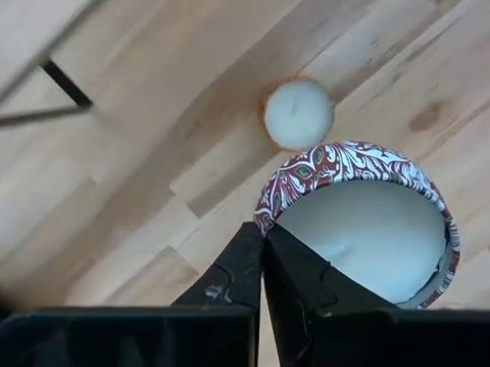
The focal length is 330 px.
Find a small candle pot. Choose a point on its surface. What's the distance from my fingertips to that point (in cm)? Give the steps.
Where the fingertips would meet: at (259, 243), depth ≈ 11.0 cm
Small candle pot: at (352, 198), depth ≈ 10.5 cm
Ahead = object depth − fingertip depth = 10.5 − 11.0 = -0.5 cm
Right of the fingertips ≈ 2.9 cm
Down from the fingertips ≈ -1.5 cm
Straight-line distance = √(ahead² + right² + down²) = √((-0.5)² + 2.9² + (-1.5)²) = 3.3 cm
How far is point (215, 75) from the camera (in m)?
0.291
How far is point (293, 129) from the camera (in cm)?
27.2
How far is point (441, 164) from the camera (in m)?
0.322
